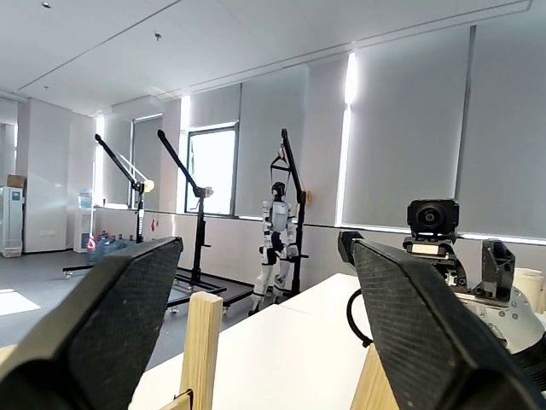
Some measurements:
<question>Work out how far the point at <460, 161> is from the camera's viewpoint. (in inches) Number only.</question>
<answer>83.7</answer>
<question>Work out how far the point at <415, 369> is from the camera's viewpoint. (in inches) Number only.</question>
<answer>2.4</answer>
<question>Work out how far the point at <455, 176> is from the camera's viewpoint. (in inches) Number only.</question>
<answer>84.3</answer>
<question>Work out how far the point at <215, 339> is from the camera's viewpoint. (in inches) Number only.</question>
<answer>9.6</answer>
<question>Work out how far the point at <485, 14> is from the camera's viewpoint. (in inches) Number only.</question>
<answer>73.2</answer>
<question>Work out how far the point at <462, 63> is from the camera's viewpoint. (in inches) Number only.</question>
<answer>82.2</answer>
